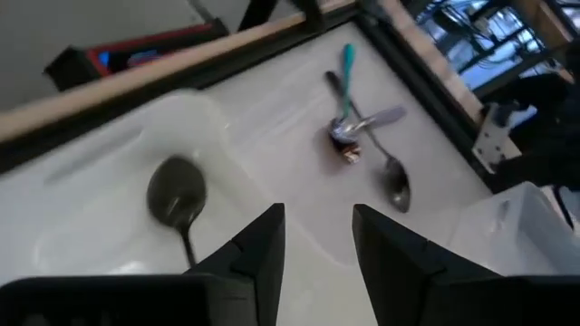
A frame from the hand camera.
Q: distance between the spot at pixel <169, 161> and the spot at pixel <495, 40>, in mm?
My estimate is 2315 mm.
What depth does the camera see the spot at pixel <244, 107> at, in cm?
Roughly 30.1 cm from the viewpoint.
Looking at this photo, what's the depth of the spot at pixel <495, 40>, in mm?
Somewhere near 1877 mm.
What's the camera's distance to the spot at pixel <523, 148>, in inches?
Somewhere near 19.0 in.
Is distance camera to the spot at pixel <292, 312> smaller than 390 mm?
yes
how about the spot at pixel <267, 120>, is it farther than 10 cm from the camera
yes
